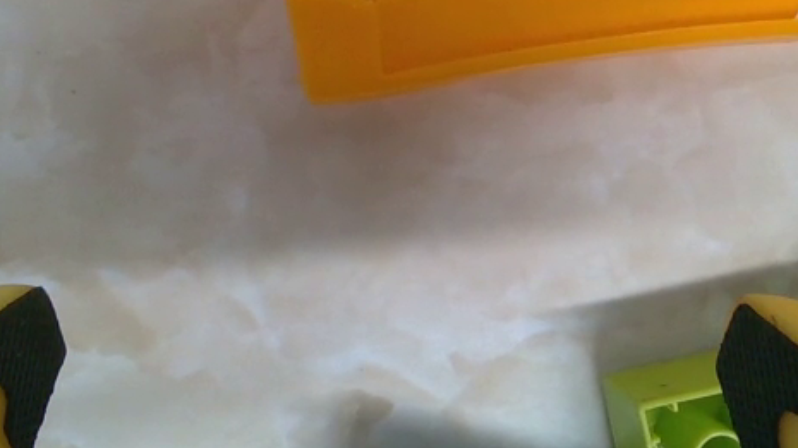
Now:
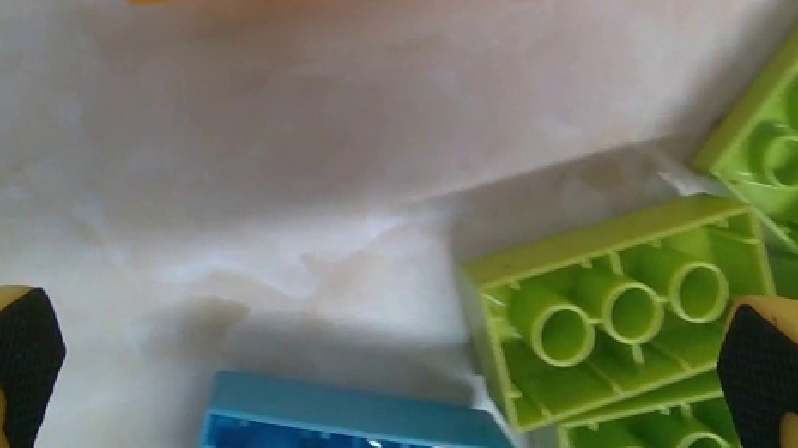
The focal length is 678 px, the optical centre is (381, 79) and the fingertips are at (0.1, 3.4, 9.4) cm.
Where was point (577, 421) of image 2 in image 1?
out of view
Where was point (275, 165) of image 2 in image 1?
[427, 262]
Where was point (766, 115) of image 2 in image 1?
out of view
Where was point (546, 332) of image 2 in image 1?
out of view
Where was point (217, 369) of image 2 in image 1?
out of view
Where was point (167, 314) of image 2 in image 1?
[316, 406]
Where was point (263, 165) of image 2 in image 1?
[415, 262]
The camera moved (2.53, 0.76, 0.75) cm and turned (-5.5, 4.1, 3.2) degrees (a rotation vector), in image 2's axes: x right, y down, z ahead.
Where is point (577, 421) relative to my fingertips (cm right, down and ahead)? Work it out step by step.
In image 1: out of view, so can't triangulate
Estimated depth ~ 13.8 cm
Right of the camera = (x - centre x) * depth / focal length = (577 - 381) * 13.8 / 678 = 4.0 cm
Down from the camera = (y - centre y) * depth / focal length = (421 - 79) * 13.8 / 678 = 7.0 cm
Offset = (right, down, depth) - fingertips = (4.0, 7.0, 13.8) - (0.1, 3.4, 9.4) = (3.9, 3.6, 4.4) cm
Between the fingers? no
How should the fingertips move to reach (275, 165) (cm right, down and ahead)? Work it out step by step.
In image 1: (427, 262)
Lens distortion: small
With the camera's turn undone = (427, 262) rotated by (5.5, -4.1, -3.2) degrees = (386, 192)
Parallax in x = 386 - 275 = 111 px
Pixels from centre = 386 - 381 = 5 px
Depth = (focal length * move right - pixels from centre * move ahead) / parallax = (678 * 2.53 - 5 * 0.75) / 111 = (1715.34 - 3.75) / 111 = 1711.59 / 111 = 15.4 cm
Right of the camera = (x - centre x) * depth / focal length = (275 - 381) * 15.4 / 678 = -2.4 cm
Down from the camera = (y - centre y) * depth / focal length = (165 - 79) * 15.4 / 678 = 2.0 cm
Offset = (right, down, depth) - fingertips = (-2.4, 2.0, 15.4) - (0.1, 3.4, 9.4) = (-2.5, -1.4, 6.0) cm
Between the fingers? no
